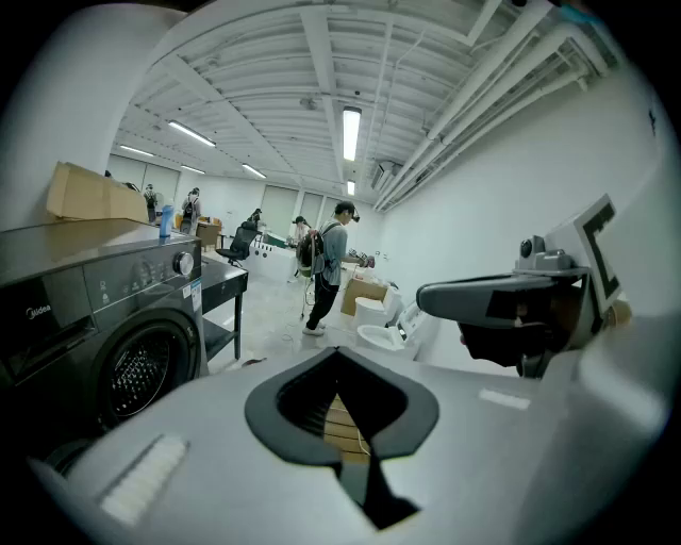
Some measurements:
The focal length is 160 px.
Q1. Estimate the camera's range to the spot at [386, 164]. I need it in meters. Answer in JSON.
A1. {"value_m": 2.653}

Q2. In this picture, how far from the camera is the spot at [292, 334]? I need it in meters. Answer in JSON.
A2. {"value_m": 1.842}

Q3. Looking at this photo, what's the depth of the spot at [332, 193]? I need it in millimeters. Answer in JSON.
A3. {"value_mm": 4618}

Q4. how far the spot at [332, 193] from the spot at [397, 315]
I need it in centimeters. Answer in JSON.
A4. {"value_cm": 399.7}

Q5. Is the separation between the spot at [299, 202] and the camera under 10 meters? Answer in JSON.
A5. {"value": true}

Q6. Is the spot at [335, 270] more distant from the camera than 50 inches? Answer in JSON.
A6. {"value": true}

